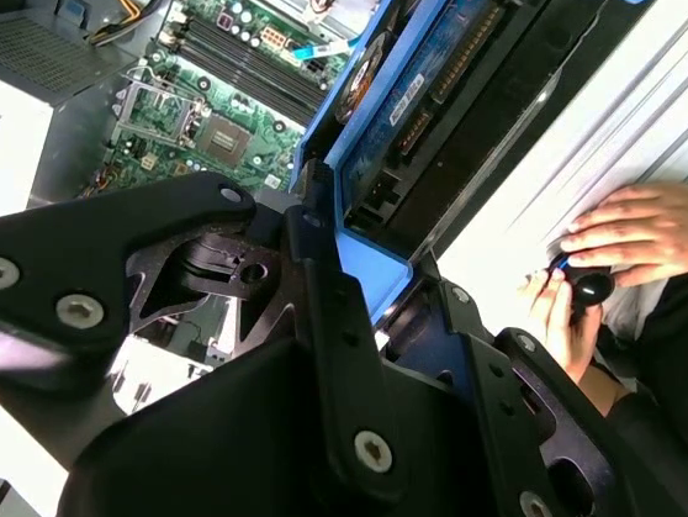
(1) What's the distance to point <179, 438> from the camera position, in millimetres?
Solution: 62 mm
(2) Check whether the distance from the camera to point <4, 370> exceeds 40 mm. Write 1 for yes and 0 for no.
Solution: 1
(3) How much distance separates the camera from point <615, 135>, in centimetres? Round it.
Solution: 46 cm
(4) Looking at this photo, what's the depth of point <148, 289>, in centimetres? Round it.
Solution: 9 cm
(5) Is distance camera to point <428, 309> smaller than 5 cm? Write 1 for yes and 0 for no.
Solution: 0
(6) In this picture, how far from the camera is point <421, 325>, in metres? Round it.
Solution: 0.13 m
